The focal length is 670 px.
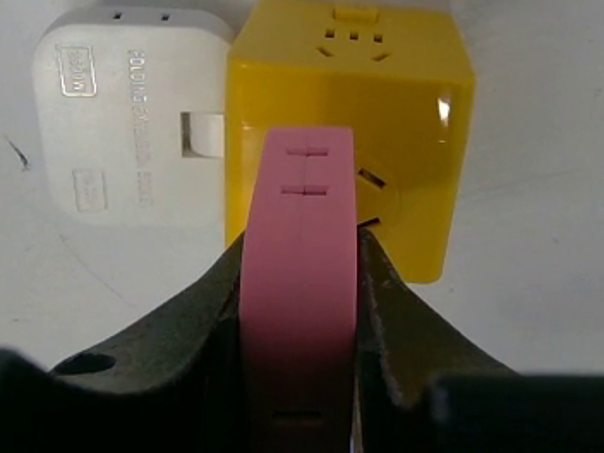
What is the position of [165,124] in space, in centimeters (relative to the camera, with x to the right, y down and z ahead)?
(-3.9, -2.9, 19.2)

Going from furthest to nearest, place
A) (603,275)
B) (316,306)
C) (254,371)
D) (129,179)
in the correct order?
(603,275) → (129,179) → (316,306) → (254,371)

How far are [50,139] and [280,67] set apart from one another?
0.080 metres

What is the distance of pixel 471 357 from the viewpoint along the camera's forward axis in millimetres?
79

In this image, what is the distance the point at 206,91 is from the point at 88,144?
1.51 inches

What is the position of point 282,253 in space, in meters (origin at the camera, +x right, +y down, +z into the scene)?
(-0.003, 0.004, 0.101)

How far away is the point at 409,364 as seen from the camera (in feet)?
0.255

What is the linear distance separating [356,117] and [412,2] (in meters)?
0.062

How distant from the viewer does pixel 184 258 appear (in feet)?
0.840

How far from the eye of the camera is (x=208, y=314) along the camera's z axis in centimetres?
9.7

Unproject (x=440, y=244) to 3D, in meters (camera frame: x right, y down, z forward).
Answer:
(0.035, 0.004, 0.171)

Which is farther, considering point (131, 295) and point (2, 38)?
point (131, 295)

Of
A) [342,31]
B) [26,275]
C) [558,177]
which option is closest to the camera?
[342,31]

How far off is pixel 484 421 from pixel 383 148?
0.129 m

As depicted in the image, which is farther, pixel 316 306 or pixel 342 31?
pixel 342 31

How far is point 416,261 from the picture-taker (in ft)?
0.571

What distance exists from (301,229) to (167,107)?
0.097 metres

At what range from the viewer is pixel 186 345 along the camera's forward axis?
0.085 metres

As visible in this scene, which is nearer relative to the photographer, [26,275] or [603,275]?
[603,275]

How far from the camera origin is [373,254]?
12.4cm

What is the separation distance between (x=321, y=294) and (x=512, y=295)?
0.575 ft

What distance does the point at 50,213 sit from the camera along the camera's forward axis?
0.823 feet

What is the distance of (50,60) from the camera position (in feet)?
0.593
